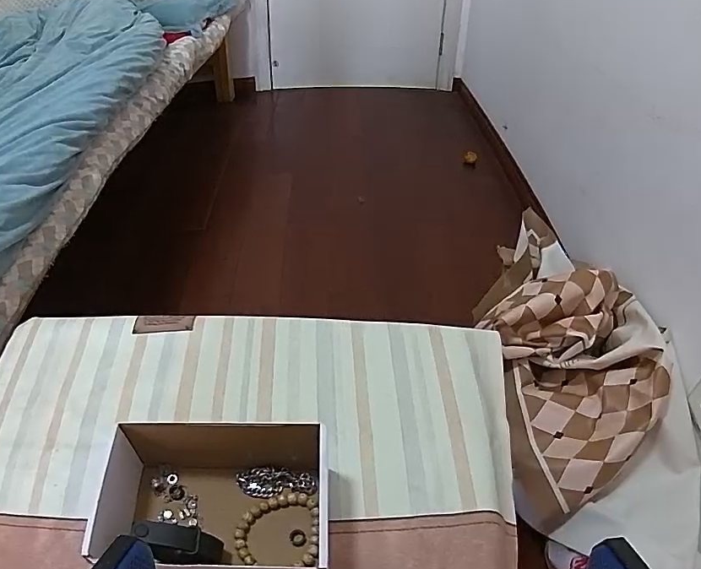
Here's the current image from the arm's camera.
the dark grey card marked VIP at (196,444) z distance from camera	Not in view
pixel of the white cardboard box	(101,495)
estimated depth of the surface at (440,321)	1.236 m
